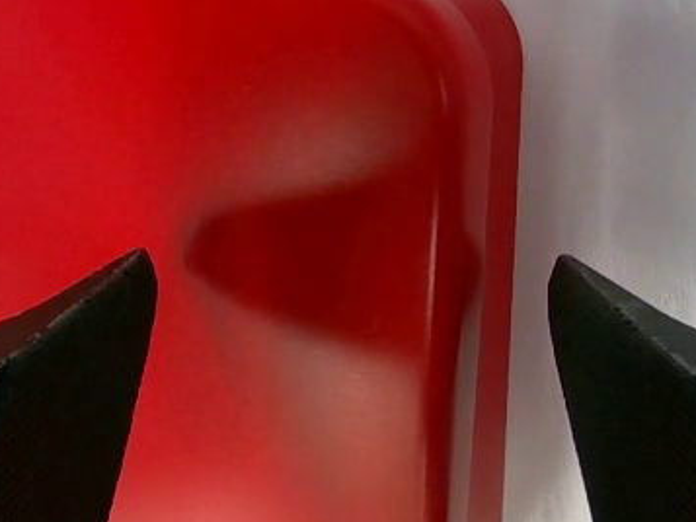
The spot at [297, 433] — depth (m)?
0.164 metres
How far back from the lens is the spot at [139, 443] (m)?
0.195 metres
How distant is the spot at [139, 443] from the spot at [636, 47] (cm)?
14.9 centimetres
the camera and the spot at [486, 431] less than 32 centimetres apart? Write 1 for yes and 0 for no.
1
